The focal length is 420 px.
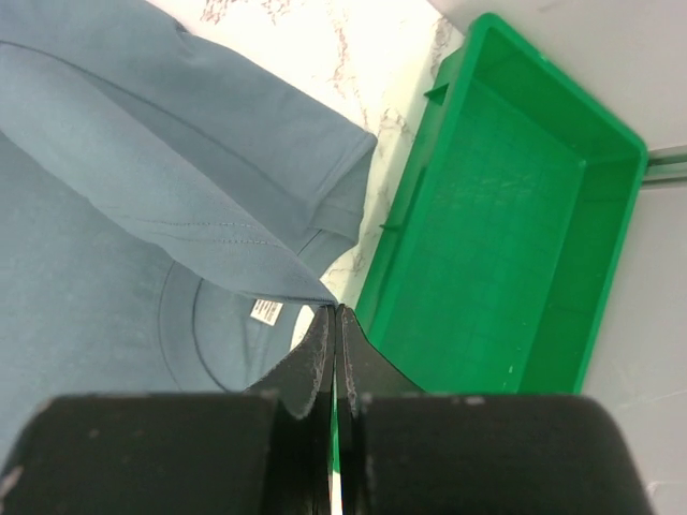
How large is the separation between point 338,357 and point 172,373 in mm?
246

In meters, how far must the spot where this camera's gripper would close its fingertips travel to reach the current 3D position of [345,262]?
0.208

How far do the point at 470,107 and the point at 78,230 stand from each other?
1.139 ft

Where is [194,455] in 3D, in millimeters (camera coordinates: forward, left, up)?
(31, 11, -15)

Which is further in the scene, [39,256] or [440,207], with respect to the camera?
[440,207]

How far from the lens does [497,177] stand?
421mm

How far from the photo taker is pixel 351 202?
1.132ft

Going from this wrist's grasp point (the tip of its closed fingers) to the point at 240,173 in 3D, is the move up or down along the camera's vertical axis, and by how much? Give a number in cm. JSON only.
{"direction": "up", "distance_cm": 8.4}

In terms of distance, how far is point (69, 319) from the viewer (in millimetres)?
273

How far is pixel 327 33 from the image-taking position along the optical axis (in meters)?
0.337

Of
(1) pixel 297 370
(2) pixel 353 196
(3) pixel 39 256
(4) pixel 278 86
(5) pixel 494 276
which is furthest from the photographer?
(5) pixel 494 276

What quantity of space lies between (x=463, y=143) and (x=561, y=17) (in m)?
0.123

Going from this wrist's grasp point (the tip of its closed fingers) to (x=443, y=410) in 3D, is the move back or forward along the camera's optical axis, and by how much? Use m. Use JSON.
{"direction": "back", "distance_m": 0.116}

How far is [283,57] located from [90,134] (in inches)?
6.17

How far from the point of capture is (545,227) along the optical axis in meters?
0.455

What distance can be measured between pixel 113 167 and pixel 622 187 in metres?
0.464

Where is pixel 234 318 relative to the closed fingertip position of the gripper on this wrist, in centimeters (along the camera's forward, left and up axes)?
(17.1, 8.0, -2.5)

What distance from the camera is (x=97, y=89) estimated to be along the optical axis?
10.25 inches

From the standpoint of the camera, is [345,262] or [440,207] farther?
[440,207]

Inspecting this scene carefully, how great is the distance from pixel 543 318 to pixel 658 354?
0.106 metres

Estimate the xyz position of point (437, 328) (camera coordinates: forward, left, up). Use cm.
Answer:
(39.9, -9.1, -6.7)

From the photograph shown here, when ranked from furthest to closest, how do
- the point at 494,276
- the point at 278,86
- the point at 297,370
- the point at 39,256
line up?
1. the point at 494,276
2. the point at 278,86
3. the point at 39,256
4. the point at 297,370

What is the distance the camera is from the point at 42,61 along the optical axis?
25.2 centimetres

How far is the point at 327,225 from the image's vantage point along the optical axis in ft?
1.110

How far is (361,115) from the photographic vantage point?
354 millimetres

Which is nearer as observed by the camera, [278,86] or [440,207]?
[278,86]

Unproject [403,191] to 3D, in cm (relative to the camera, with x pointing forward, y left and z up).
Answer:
(35.8, -5.2, 5.7)
